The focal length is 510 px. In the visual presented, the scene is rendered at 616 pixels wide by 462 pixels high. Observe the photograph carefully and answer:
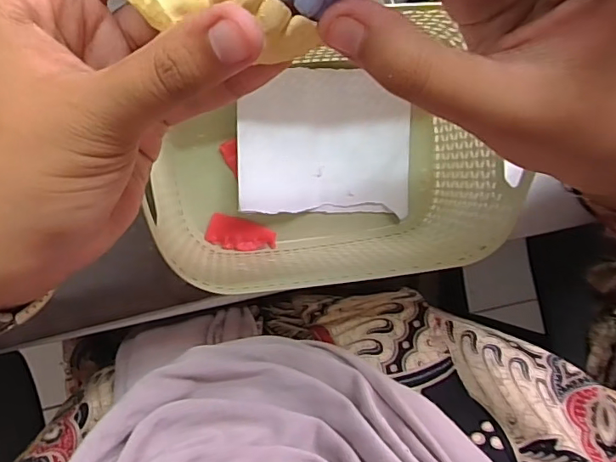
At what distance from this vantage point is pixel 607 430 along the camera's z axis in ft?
0.689

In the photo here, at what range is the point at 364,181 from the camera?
0.306 meters

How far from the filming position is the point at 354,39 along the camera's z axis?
0.135 m

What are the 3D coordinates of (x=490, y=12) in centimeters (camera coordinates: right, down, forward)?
(5.7, -6.9, 16.4)

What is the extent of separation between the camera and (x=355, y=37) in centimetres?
13.5

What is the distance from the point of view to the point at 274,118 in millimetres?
286

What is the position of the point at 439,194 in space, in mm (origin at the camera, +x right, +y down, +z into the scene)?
(78, -21, 308)

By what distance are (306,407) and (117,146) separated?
0.487 feet

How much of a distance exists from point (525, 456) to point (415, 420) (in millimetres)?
43

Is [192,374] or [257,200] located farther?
[257,200]

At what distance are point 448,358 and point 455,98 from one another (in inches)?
6.26

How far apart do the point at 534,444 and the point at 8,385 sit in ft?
1.245

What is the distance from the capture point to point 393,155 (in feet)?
1.013

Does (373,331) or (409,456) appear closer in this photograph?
(409,456)

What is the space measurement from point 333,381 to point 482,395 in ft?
0.220

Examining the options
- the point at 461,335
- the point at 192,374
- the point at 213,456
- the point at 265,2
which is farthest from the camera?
the point at 461,335

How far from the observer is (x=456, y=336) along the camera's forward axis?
0.860 feet

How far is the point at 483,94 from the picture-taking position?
0.446 ft

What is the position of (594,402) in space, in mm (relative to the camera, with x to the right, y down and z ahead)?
(119, 72, 221)

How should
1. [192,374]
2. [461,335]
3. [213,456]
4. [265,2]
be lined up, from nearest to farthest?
1. [265,2]
2. [213,456]
3. [192,374]
4. [461,335]

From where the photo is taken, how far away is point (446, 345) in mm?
262

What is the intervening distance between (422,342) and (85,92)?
19.6 centimetres
